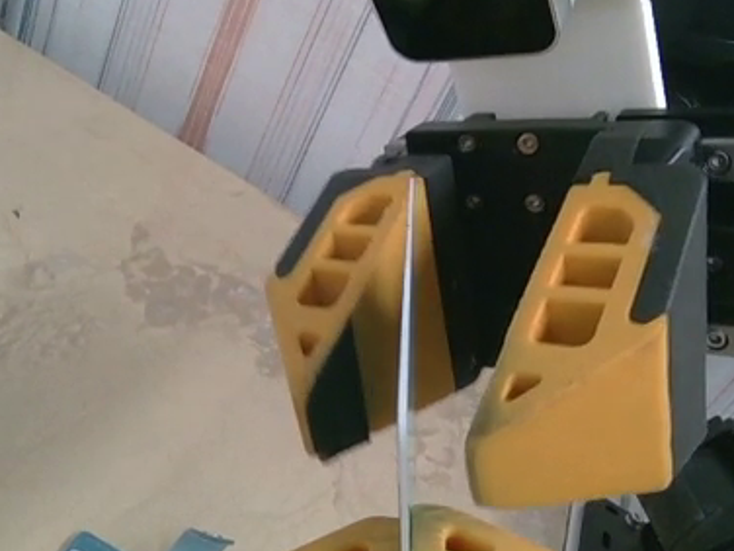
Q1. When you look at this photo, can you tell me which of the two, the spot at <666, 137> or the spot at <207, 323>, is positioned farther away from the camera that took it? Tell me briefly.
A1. The spot at <207, 323> is further.

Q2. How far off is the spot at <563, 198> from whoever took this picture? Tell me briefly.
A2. Around 17.9 cm.

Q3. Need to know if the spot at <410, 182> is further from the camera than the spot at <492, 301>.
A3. No.

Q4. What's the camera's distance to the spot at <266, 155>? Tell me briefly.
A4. Maybe 79.5 cm.

